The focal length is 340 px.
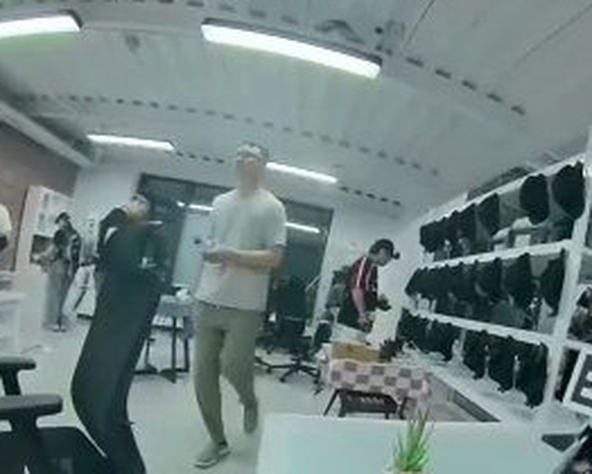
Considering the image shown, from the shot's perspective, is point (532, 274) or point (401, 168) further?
point (401, 168)

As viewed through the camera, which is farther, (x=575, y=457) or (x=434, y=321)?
(x=434, y=321)

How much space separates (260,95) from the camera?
3.95 metres

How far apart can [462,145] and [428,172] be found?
942 mm

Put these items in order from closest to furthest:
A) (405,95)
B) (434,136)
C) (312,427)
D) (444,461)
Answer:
(444,461)
(312,427)
(405,95)
(434,136)

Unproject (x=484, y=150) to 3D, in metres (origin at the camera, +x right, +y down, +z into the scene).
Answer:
(1.915, -1.062, 3.430)

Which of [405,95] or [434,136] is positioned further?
[434,136]

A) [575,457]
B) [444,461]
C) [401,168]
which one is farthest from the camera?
[401,168]

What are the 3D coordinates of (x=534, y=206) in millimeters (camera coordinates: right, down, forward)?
(1085, -216, 1396)

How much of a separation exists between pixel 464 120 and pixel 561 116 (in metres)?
0.94

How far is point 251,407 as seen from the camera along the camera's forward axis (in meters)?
2.17

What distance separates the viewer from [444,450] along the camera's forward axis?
0.51m

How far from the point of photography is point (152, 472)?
1646mm

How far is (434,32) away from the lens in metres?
2.27

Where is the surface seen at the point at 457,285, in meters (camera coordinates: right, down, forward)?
(1.004, 0.277, 2.018)

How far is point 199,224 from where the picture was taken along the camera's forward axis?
5.77 metres

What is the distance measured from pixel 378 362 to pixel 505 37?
233.2 centimetres

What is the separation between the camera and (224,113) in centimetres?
454.4

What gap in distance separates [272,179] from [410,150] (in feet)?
7.57

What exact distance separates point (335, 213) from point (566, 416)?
4581mm

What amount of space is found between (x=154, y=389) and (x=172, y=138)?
374.7 cm

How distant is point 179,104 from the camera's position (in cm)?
453.3

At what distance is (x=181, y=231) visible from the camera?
228.10 inches
